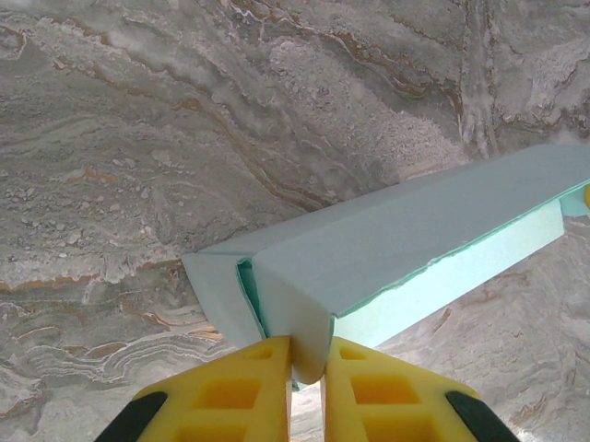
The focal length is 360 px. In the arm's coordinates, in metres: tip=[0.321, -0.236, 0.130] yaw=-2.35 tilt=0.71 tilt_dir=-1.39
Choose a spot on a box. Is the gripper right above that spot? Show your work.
Box: pixel (396, 239)
Where the gripper would land: (304, 357)
Error right in the image ≈ 0.024 m
Error up in the image ≈ 0.030 m
Image right, in the arm's axes = (cos(yaw), sin(yaw)) = (cos(-2.35), sin(-2.35)) = (-0.703, -0.711)
Image up, in the arm's axes = (-sin(yaw), cos(yaw)) = (0.711, -0.703)
Move = error right · image right + error up · image up = 0.024 · (-0.703, -0.711) + 0.030 · (0.711, -0.703) = (0.004, -0.038) m
Goal = tip + move = (0.321, -0.236) + (0.004, -0.038) = (0.325, -0.274) m
Length of the move = √(0.004² + (-0.038)²) = 0.038 m
Lined up (within 0.02 m)? 0.038 ≥ 0.02, so no
